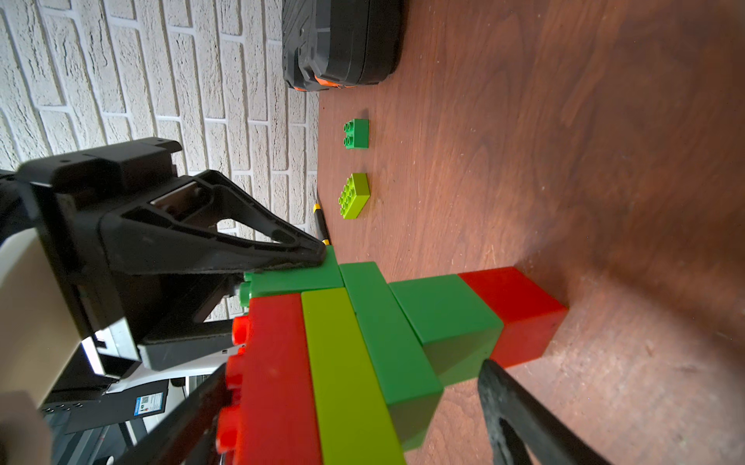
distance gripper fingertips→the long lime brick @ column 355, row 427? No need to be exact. approximately 1 inch
